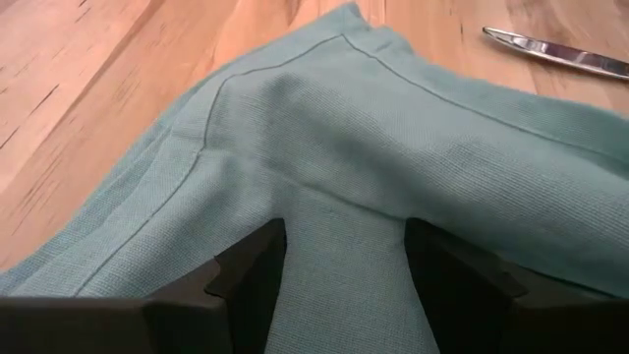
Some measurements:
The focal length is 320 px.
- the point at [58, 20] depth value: 15 cm
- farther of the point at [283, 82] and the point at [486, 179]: the point at [283, 82]
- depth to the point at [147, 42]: 15 cm
